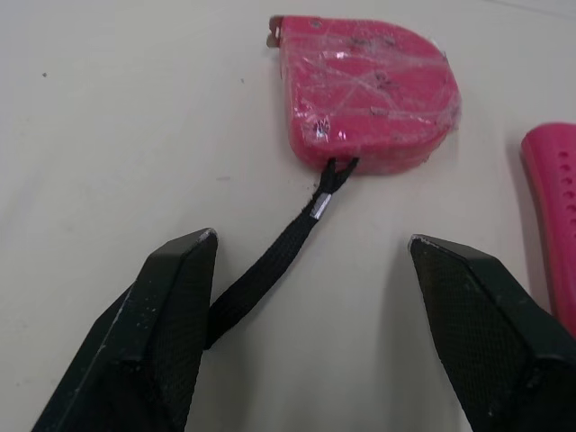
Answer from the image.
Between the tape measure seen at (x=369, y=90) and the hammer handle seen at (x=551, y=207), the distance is 6 cm.
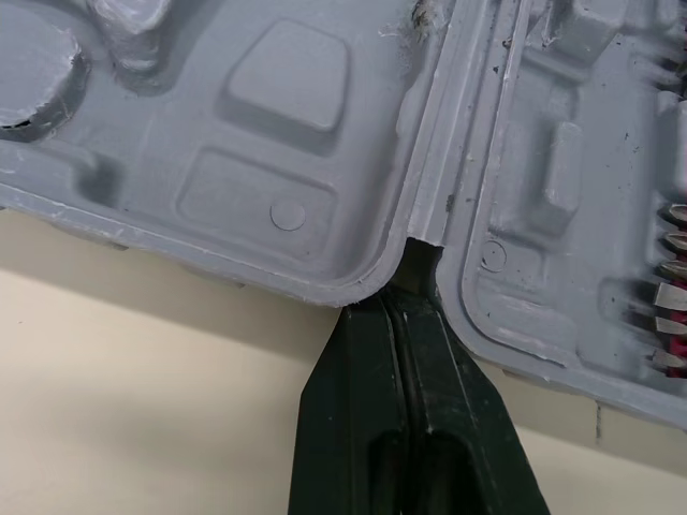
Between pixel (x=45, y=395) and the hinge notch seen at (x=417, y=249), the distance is 8 cm.
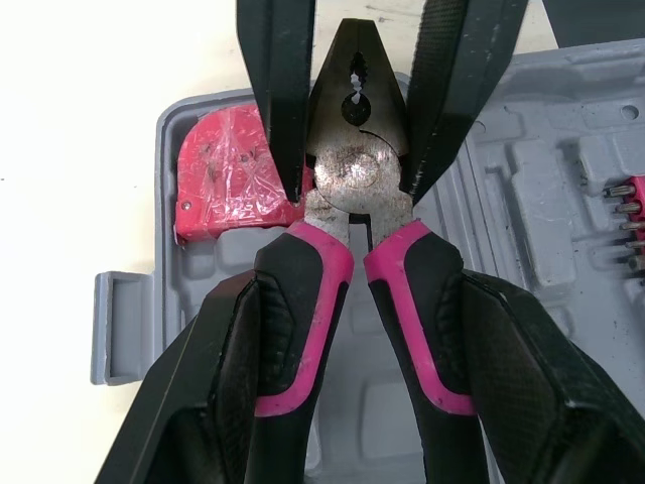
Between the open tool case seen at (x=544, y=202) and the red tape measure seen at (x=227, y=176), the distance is 13 cm.
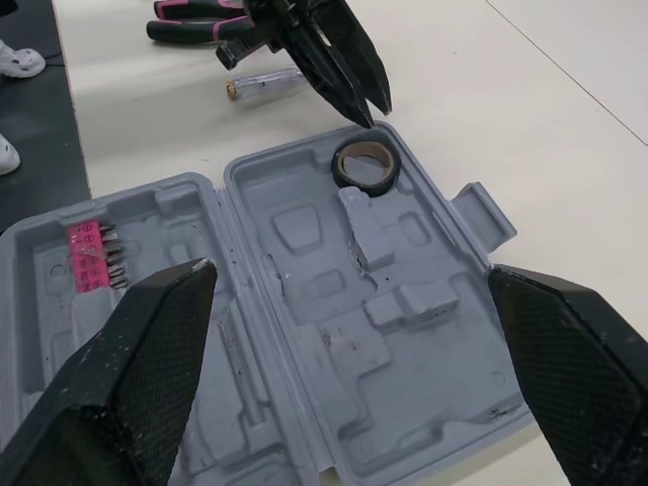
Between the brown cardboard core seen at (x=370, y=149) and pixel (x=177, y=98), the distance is 16 cm.
